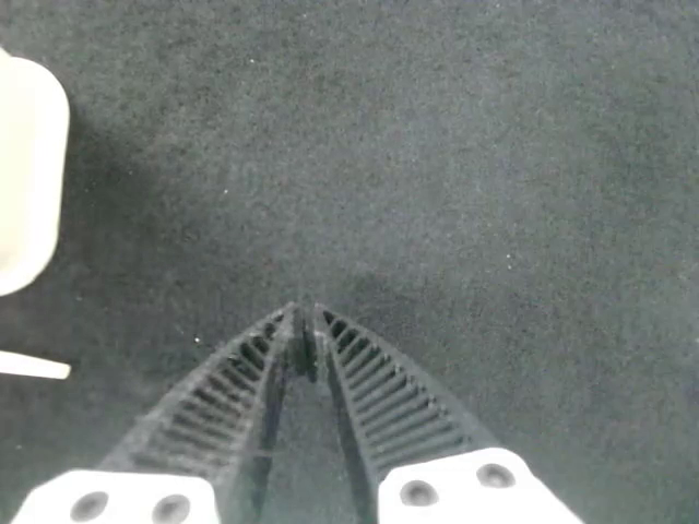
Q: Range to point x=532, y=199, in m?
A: 0.151
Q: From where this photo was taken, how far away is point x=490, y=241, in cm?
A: 14.8
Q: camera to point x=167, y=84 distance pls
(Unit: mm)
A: 151
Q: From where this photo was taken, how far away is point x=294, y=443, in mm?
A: 138
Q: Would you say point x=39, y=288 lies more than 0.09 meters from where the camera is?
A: Yes.
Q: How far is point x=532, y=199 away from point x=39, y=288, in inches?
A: 5.7
